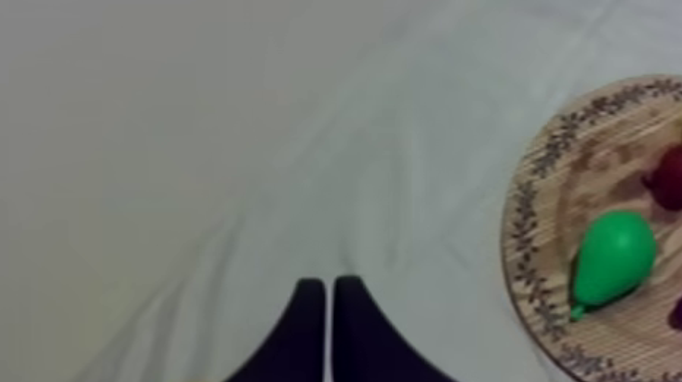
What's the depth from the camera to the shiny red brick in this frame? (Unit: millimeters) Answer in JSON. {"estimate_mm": null}
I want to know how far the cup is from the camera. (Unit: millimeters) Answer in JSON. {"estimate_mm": null}
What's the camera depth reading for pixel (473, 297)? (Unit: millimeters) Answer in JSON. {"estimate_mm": 512}
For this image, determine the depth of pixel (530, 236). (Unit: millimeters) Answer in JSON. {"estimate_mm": 509}
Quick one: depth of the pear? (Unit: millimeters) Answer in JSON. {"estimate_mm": 421}
